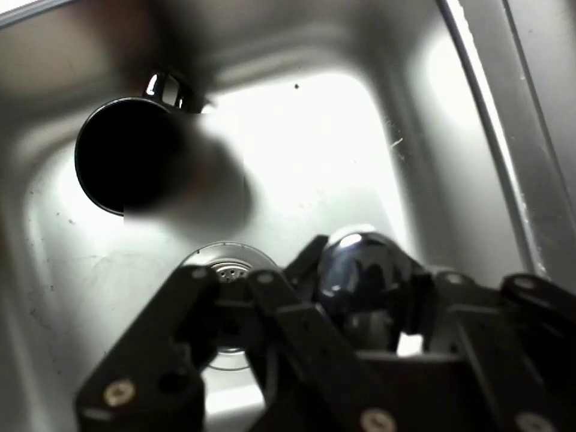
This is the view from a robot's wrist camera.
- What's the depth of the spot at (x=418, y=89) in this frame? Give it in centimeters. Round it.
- The depth is 35cm.
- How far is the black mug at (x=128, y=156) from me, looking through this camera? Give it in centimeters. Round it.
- Approximately 32cm.
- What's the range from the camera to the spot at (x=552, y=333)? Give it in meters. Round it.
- Roughly 0.11m from the viewpoint.
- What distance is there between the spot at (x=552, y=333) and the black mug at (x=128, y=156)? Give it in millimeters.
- I'd say 285mm.
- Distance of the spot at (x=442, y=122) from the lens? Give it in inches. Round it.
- Estimated at 13in.
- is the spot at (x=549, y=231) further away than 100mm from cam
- yes
